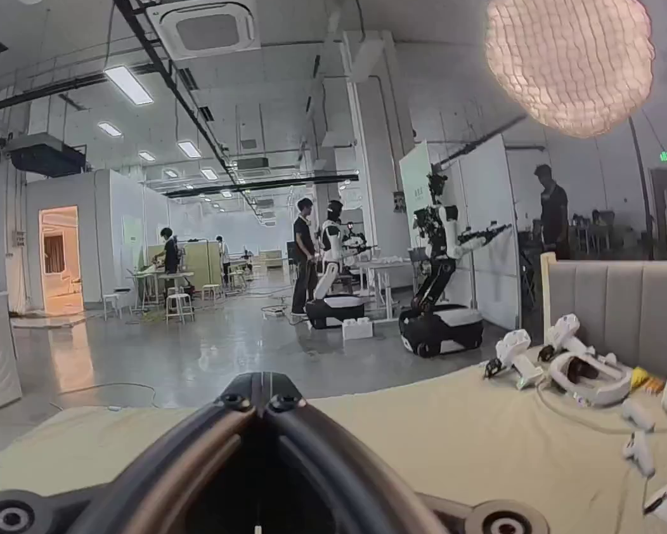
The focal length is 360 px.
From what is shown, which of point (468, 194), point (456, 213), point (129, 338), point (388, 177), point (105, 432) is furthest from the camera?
point (388, 177)

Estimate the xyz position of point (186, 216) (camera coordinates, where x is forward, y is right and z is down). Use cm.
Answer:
(702.9, -307.6, -103.4)

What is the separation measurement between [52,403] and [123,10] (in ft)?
12.01

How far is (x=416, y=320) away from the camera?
293.5 centimetres

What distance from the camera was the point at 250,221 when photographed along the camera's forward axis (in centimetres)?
738.9

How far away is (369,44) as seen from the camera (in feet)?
13.36

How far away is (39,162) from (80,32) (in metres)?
2.64

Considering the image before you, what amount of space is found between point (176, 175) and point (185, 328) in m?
3.95

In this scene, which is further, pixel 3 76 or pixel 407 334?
pixel 3 76

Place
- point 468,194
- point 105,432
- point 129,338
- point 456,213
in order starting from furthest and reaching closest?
1. point 129,338
2. point 468,194
3. point 456,213
4. point 105,432

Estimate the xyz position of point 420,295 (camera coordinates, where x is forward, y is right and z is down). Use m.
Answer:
(3.132, 0.763, 0.254)

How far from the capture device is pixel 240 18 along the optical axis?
2.76m

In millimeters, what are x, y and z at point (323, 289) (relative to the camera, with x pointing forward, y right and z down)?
(4391, -123, 275)

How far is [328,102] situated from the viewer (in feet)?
23.30

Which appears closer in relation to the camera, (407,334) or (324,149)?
(407,334)

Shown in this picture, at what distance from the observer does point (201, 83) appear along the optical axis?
22.403 ft

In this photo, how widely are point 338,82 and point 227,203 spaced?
3530mm

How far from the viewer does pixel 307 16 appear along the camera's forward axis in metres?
5.26

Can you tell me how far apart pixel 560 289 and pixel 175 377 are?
2.83m

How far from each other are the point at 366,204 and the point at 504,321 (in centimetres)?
381.8

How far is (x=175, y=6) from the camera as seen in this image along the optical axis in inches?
93.19

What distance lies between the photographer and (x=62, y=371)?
8.881 feet

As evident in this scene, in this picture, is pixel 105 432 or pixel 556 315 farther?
pixel 556 315
